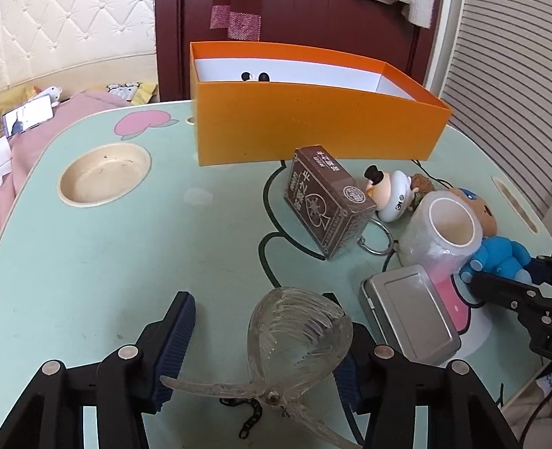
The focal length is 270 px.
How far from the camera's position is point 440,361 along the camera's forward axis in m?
0.101

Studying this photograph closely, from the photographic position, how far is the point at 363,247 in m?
0.165

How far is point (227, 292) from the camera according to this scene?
132 millimetres

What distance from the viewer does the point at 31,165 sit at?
33.1 cm

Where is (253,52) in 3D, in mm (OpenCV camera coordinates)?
(-20, -177, 243)

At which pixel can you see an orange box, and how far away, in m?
(318, 127), 0.194 m

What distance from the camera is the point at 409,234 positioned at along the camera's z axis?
0.477 feet

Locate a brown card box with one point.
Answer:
[326, 203]

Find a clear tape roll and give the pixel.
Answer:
[442, 234]

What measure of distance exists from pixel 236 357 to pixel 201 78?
0.842 feet

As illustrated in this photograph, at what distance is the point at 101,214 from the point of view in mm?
152

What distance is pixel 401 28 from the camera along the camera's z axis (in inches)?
23.66

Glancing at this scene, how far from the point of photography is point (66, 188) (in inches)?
6.66

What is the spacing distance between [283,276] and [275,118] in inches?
4.17

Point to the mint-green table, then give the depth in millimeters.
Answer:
[122,265], 131 millimeters

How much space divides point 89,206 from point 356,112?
20.3cm

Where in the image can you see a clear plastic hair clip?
(295, 341)

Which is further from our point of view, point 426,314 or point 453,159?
point 453,159

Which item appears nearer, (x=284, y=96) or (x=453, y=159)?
(x=284, y=96)

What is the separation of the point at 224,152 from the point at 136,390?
0.544 ft

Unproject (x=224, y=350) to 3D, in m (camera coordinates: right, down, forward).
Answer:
(-0.022, 0.056, 0.112)

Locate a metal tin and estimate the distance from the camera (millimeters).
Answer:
[411,314], 114 millimeters
